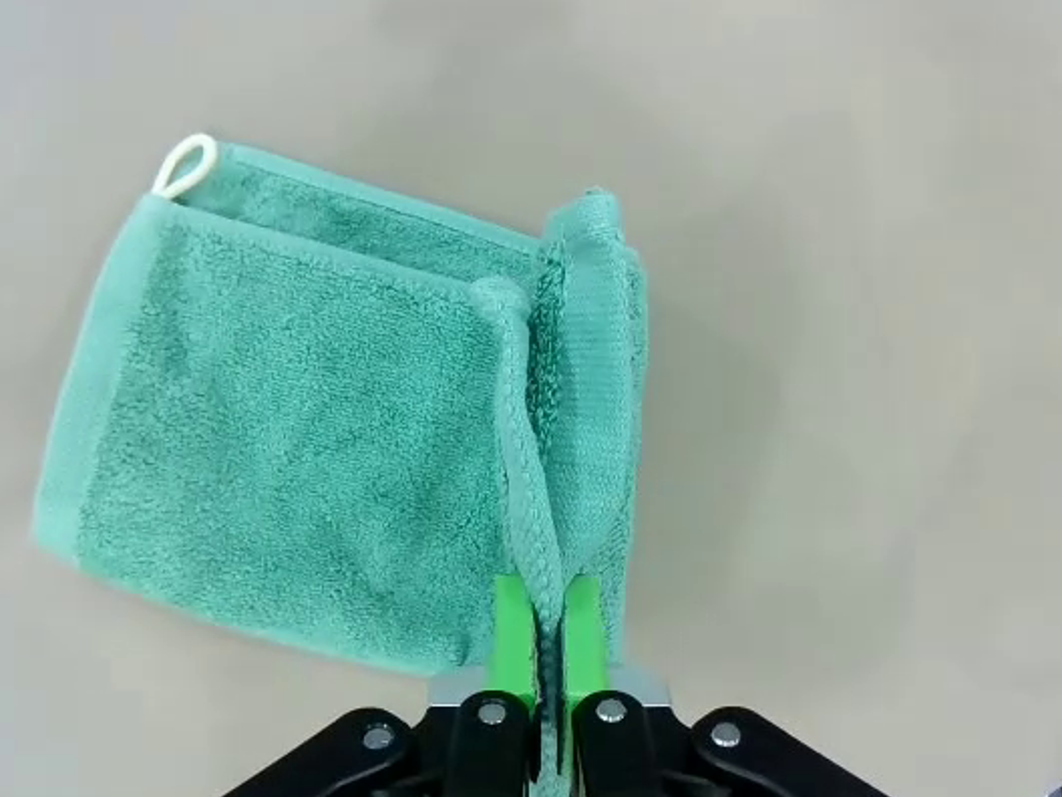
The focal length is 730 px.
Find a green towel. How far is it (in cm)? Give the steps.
Position in the image: (352, 399)
Opposite edges: (318, 650), (376, 189)
Apparent span = sqrt((376 - 318)^2 + (650 - 189)^2) = 465 px
Actual span: about 18.1 cm
Depth = focal length * actual span / apparent span = 730 * 18.1 / 465 = 28.4 cm
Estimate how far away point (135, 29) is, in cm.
25.0
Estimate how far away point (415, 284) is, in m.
0.27
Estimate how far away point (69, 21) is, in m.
0.24
